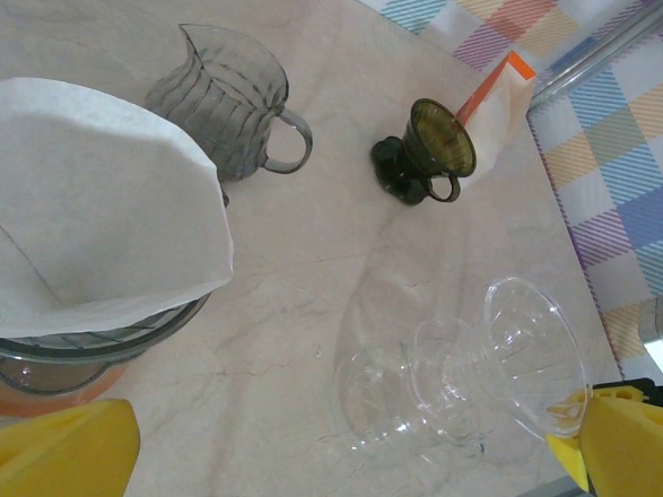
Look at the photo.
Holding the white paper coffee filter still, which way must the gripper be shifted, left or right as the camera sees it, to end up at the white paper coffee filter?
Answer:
left
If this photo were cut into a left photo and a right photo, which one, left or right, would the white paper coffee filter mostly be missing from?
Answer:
right
